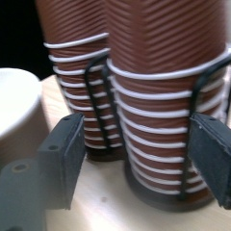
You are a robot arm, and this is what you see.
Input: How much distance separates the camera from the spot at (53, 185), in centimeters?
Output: I'd say 7.2 centimeters.
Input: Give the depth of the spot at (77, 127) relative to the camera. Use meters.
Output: Approximately 0.091 meters.
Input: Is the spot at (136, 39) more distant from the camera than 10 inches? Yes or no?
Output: no
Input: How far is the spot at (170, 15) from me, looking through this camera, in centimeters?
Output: Depth: 11.1 centimeters.
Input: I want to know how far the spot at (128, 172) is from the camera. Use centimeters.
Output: Somewhere near 22.7 centimeters.
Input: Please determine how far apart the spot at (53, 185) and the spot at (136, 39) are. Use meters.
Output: Close to 0.093 meters.
